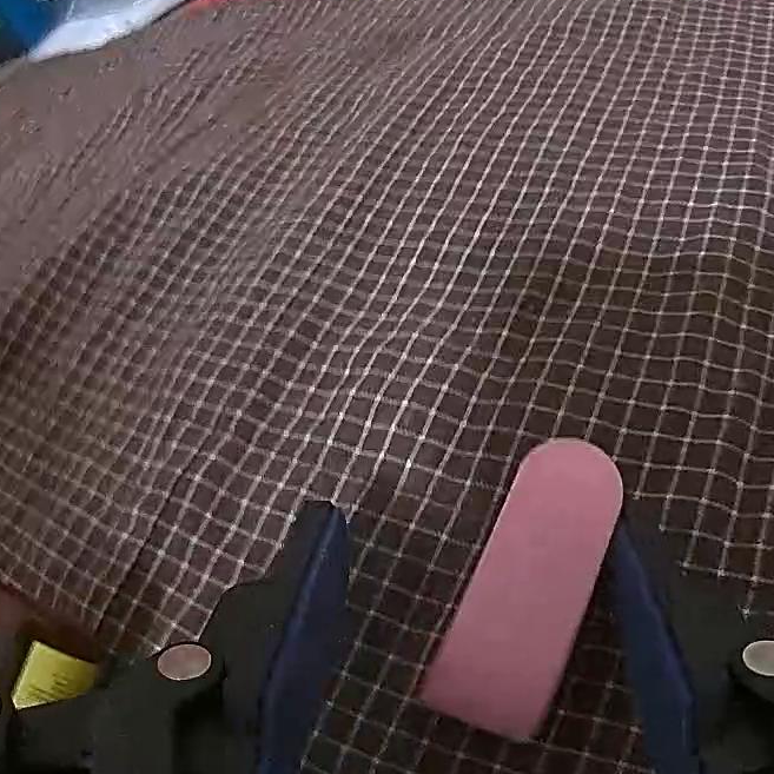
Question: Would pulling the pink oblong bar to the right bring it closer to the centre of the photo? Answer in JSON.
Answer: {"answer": "no"}

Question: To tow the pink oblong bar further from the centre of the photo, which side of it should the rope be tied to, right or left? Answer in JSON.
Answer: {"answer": "right"}

